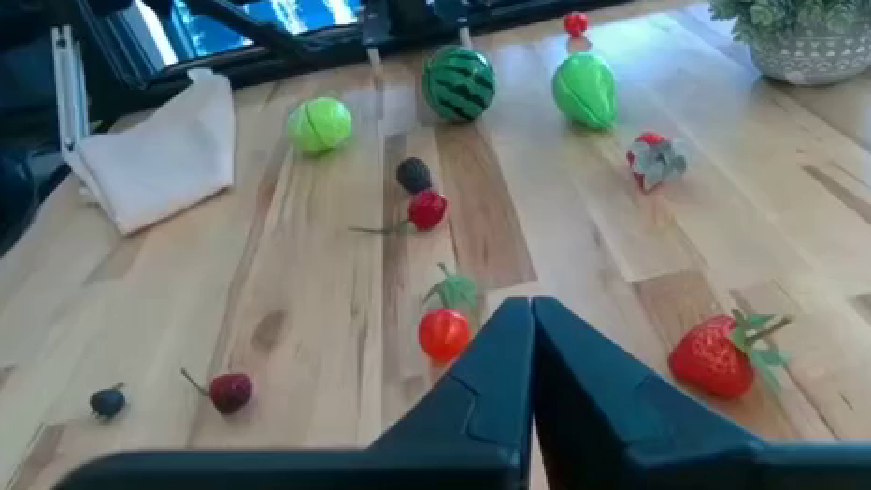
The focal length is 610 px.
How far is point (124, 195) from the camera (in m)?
0.491
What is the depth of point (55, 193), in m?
0.549
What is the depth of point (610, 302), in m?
0.309
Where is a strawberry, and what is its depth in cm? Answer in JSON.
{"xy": [714, 360], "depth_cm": 24.4}
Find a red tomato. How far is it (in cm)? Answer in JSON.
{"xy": [443, 330], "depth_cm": 29.0}
